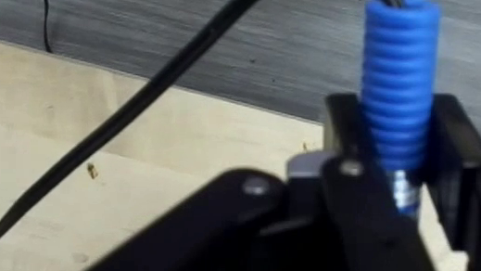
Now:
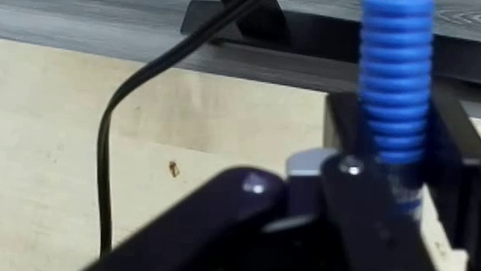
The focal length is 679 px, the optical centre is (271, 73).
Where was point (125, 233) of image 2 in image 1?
[48, 230]
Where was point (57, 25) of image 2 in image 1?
out of view
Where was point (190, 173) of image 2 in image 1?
[109, 174]
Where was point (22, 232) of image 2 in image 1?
out of view
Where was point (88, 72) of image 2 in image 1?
out of view
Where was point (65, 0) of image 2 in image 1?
out of view
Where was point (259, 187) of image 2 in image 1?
on the gripper
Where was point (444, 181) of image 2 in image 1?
on the gripper
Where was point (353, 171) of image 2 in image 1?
on the gripper
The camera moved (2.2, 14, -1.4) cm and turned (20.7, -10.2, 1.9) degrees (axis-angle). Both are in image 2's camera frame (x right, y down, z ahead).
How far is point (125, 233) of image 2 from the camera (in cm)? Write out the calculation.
Match in image 1: (48, 230)
Lens distortion: small
With the camera's turn undone = (48, 230) rotated by (-20.7, 10.2, -1.9) degrees = (162, 518)
Shift in y = 518 - 233 = 285 px
Pixels from centre = 518 - 73 = 445 px
Depth = (focal length × move down - pixels from centre × move ahead) / shift = (679 × 14 - 445 × (-1.4)) / 285 = (9506 - (-623)) / 285 = 10129 / 285 = 35.5 cm
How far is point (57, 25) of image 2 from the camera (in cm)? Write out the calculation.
Match in image 1: out of view, so can't triangulate
Estimated depth ≈ 155.6 cm
